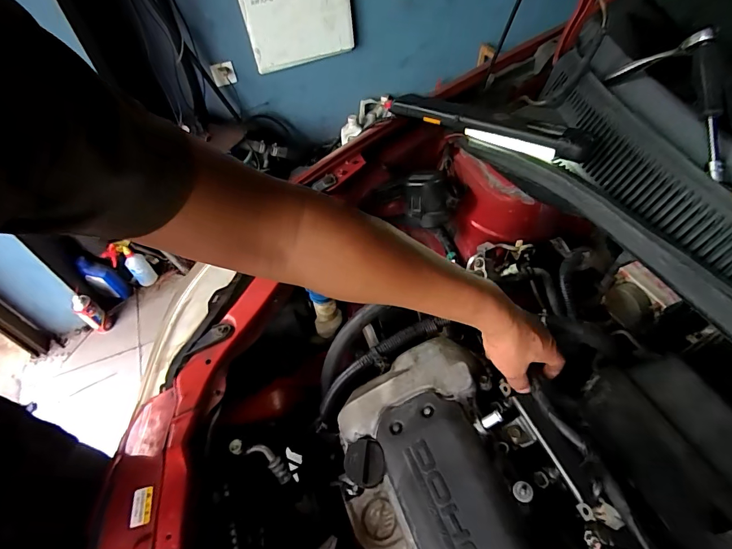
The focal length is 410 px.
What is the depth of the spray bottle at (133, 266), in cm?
154.6
